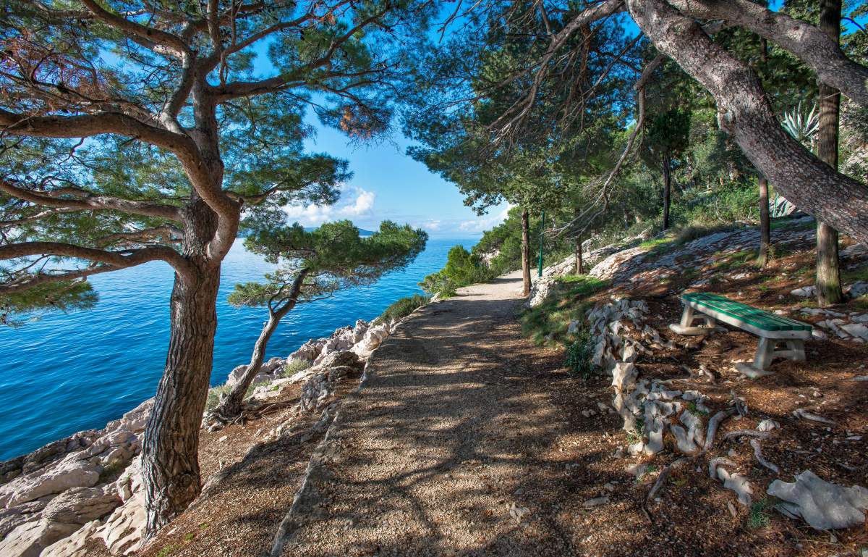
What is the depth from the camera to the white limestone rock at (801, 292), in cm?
390.2
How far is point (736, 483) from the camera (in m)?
1.914
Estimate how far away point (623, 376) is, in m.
3.359
